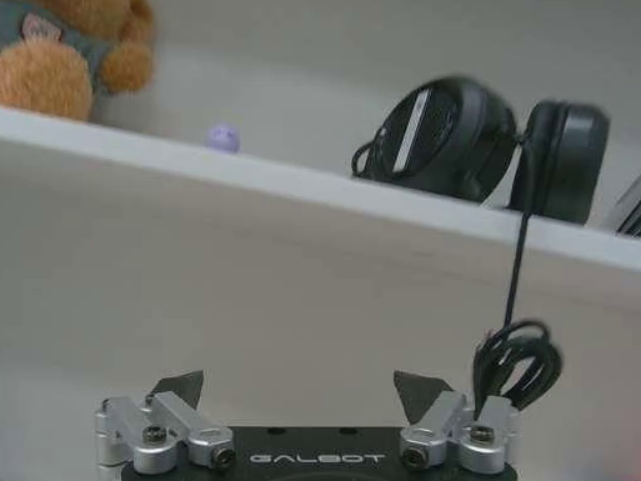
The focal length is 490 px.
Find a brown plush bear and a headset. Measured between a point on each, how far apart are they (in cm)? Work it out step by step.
Brown plush bear: pixel (59, 53), depth ≈ 32.4 cm
Headset: pixel (447, 143), depth ≈ 30.6 cm
Offset in the image plane ≈ 26.1 cm
Depth offset = 32.4 − 30.6 = 1.8 cm
Total distance = √(offset in the image plane² + depth offset²) = √(26.1² + 1.8²) = 26.2 cm
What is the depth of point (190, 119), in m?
0.521
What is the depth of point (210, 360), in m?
0.514
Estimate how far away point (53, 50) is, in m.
0.323
